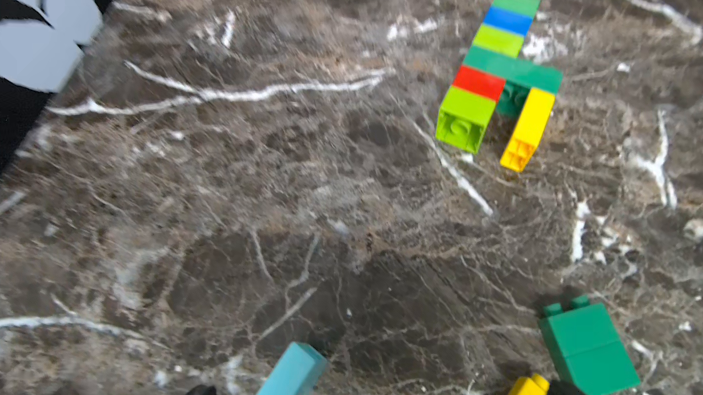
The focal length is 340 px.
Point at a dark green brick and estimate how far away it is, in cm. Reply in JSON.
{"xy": [589, 358], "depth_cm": 17.0}
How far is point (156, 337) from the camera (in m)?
0.21
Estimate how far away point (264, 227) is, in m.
0.23
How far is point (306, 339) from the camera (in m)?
0.20
